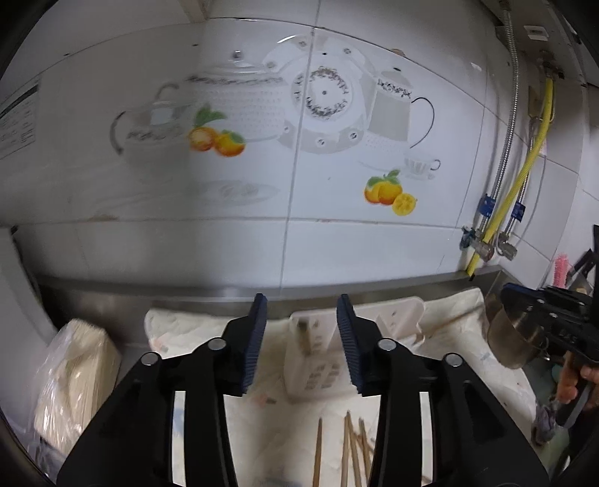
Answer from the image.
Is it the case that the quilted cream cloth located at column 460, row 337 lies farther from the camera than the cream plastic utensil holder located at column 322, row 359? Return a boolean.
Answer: true
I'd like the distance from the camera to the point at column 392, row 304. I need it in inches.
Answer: 11.6
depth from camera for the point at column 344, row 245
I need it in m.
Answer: 0.335
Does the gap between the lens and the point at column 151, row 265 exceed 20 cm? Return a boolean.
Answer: true
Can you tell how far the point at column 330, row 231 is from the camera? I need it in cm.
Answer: 31.8
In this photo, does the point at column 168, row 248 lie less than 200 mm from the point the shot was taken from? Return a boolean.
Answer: false
